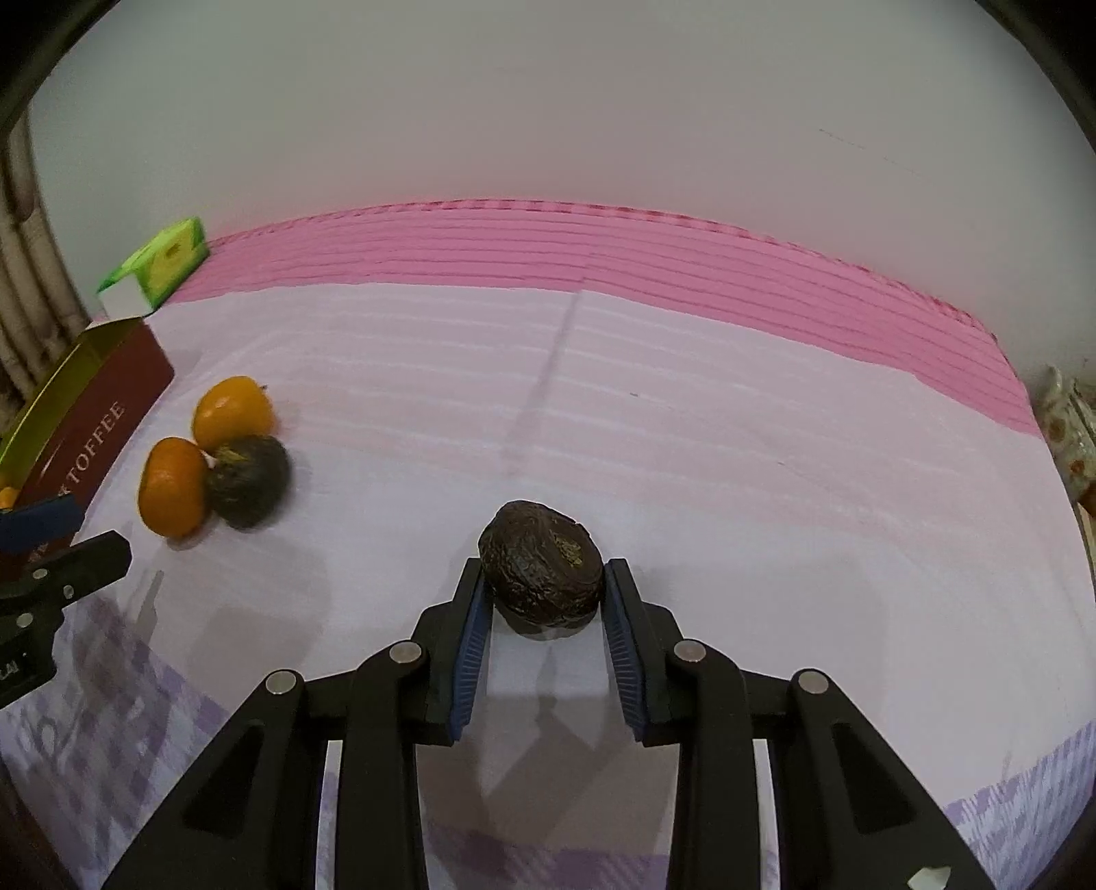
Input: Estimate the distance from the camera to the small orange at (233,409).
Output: Around 5.4 inches.
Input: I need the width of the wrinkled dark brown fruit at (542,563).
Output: roughly 1.5 inches
